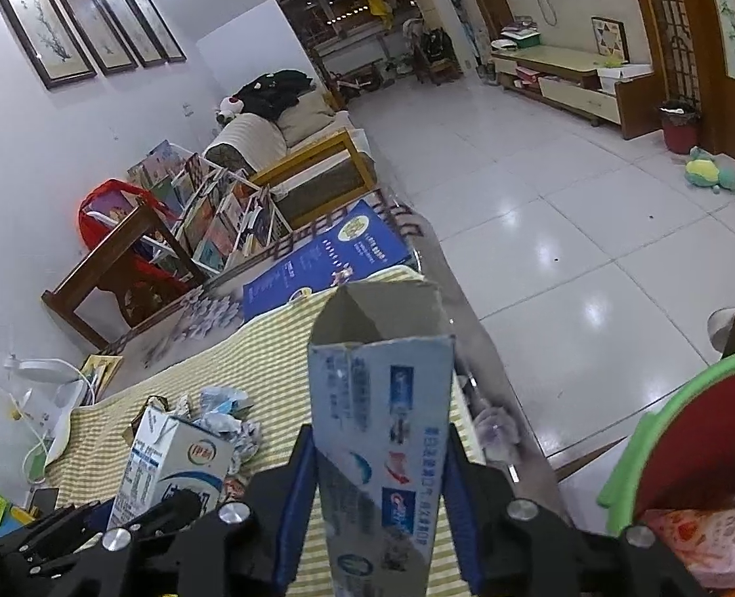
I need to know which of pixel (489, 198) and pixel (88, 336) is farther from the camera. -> Pixel (489, 198)
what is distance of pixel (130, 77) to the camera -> 165.8 centimeters
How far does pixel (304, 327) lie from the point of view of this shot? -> 50.8 centimeters
